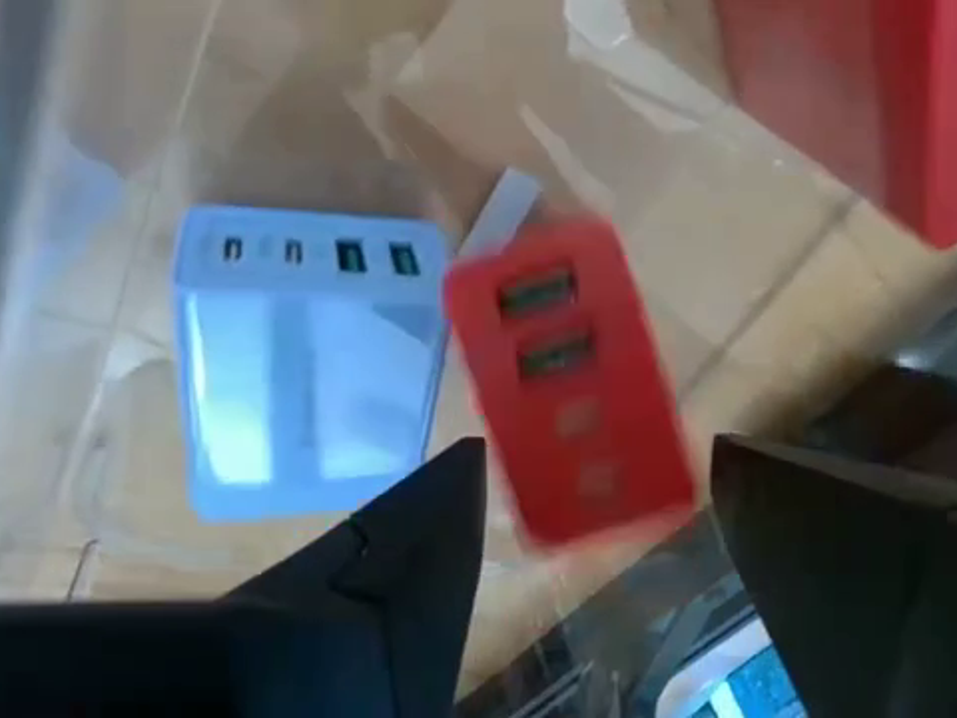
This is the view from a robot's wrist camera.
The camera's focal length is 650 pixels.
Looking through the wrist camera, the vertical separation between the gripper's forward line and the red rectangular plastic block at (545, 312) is 0.03 m up.
